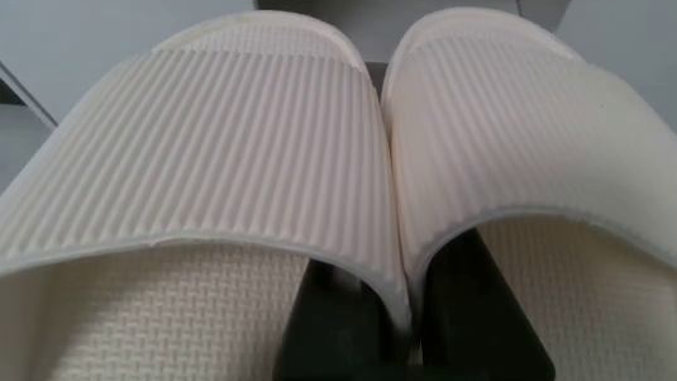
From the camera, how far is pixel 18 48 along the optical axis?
392 millimetres

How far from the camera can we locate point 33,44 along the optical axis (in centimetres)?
38.7

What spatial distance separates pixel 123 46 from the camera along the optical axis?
1.249 feet

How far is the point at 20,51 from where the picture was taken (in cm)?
39.5

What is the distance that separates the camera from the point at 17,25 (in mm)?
371

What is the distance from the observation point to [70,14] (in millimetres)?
358

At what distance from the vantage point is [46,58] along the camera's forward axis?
400mm

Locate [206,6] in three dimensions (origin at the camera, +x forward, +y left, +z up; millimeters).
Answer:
(341, 108, 151)

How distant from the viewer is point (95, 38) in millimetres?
377

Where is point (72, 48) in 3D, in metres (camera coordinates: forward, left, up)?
(0.388, 0.244, 0.131)

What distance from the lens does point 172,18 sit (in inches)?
13.89
